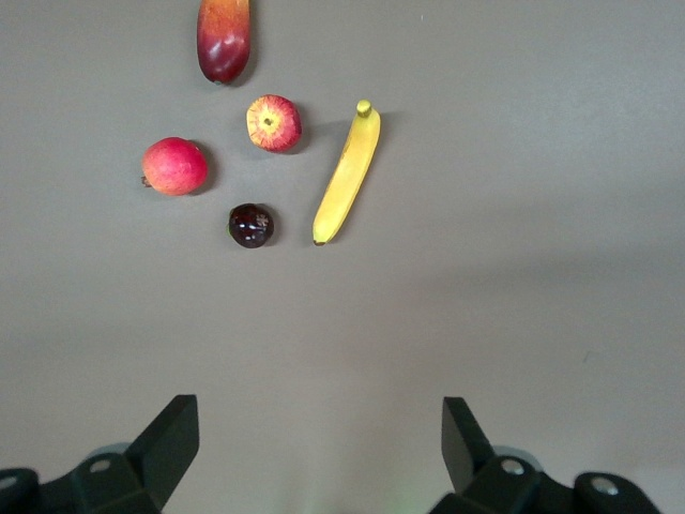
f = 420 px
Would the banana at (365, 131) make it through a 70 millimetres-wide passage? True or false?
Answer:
true
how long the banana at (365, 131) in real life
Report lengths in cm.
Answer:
18.2 centimetres
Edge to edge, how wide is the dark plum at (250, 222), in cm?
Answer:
6.0 centimetres
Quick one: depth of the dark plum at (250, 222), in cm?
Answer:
54.7 centimetres
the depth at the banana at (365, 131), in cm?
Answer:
51.1 centimetres
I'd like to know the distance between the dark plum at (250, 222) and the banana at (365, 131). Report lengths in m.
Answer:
0.188 metres
